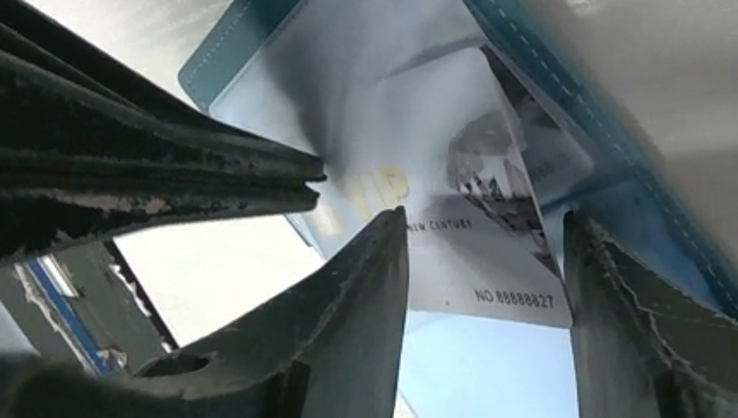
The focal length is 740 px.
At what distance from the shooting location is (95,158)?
134 millimetres

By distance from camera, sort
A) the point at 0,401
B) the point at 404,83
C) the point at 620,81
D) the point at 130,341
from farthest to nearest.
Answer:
the point at 130,341, the point at 404,83, the point at 620,81, the point at 0,401

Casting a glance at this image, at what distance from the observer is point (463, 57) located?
0.14m

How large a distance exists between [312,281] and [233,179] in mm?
54

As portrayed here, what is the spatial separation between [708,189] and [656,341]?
6.1 centimetres

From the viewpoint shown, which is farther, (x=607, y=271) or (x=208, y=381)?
(x=607, y=271)

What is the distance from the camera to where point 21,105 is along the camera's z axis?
0.403ft

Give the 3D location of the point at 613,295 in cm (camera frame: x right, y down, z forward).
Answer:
(3.2, 1.1, 9.5)

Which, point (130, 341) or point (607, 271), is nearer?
point (607, 271)

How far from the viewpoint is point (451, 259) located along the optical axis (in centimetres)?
16.3

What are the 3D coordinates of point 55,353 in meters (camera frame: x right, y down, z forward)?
(-0.141, 0.065, 0.375)

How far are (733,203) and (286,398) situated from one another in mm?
96

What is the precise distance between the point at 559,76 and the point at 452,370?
0.296 feet

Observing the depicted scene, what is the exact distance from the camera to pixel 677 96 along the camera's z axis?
123 millimetres

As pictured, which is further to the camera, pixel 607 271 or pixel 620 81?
pixel 620 81

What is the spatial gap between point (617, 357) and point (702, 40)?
6.0 centimetres

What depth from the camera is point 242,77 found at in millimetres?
188

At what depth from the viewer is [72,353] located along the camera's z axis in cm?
36.2

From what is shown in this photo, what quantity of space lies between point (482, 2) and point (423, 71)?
2.0cm

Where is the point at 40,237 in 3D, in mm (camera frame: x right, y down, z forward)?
(-53, 4, 133)

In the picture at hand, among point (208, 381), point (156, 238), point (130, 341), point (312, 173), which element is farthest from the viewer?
point (130, 341)

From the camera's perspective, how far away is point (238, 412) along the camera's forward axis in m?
0.06

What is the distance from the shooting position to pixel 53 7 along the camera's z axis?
0.23 metres
